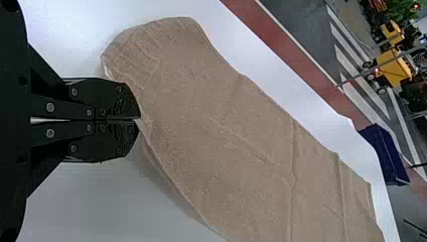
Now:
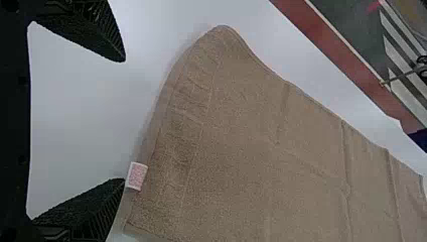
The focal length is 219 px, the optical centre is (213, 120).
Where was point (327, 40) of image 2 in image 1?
[286, 47]
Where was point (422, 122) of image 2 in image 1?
[369, 119]
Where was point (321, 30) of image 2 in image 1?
[280, 38]
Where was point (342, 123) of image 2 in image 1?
[294, 122]
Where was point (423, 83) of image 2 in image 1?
[368, 85]
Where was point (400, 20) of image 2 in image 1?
[346, 30]
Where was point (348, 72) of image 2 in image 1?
[306, 76]
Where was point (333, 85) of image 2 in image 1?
[285, 86]
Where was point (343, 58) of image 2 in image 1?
[301, 64]
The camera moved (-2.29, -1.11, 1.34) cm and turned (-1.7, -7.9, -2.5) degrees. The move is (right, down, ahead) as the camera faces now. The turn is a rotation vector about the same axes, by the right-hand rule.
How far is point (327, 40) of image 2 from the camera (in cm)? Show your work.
Same point in image 1: (286, 47)
Lens distortion: small
Without the rotation = (286, 47) rotated by (1.7, 7.9, 2.5) degrees = (326, 39)
Disparity in x = 326 - 327 = -1 px, too small to triangulate
Depth: about 263.3 cm
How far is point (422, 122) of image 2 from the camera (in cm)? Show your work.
Same point in image 1: (369, 119)
Lens distortion: small
Without the rotation = (369, 119) rotated by (1.7, 7.9, 2.5) degrees = (420, 120)
Disparity in x = 420 - 422 = -2 px, too small to triangulate
Depth: about 354.3 cm
